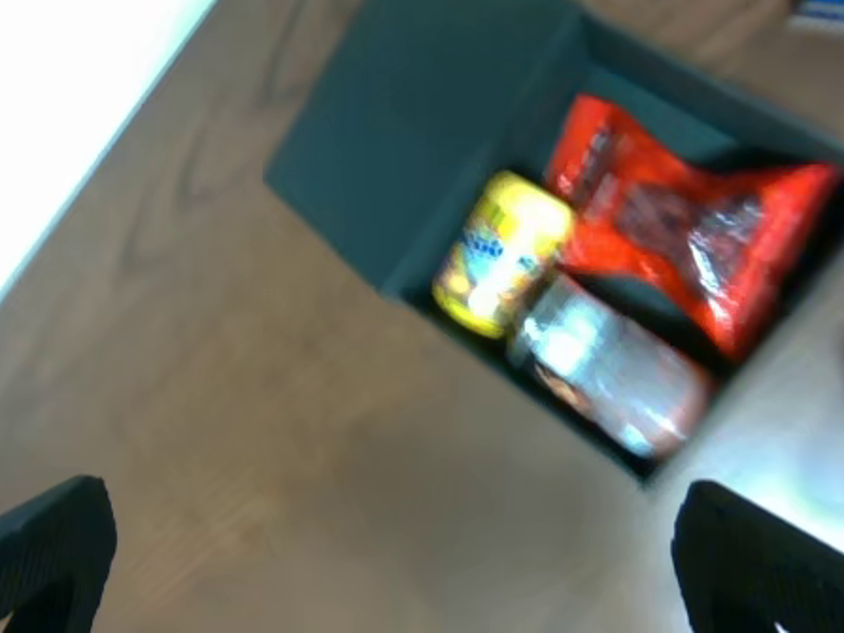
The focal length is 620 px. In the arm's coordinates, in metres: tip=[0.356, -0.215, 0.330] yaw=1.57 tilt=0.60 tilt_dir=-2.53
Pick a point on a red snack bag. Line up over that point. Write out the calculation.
Red snack bag: at (692, 229)
Spot straight below the gripper: (562, 366)
Gap right in the picture ~ 0.068 m
Gap up in the picture ~ 0.077 m
Picture right, in the arm's axes = (cos(yaw), sin(yaw)) = (cos(1.57), sin(1.57)) = (0.001, 1.000)
Picture up, in the arm's axes = (-sin(yaw), cos(yaw)) = (-1.000, 0.001)
Move = gap right * picture right + gap up * picture up = 0.068 * (0.001, 1.000) + 0.077 * (-1.000, 0.001) = (-0.077, 0.068) m
Target = tip + move = (0.356, -0.215) + (-0.077, 0.068) = (0.279, -0.147) m
Distance to move = sqrt((-0.077)**2 + 0.068**2) = 0.103 m
Lined up before the move (within 0.02 m)? 0.103 >= 0.02, so no
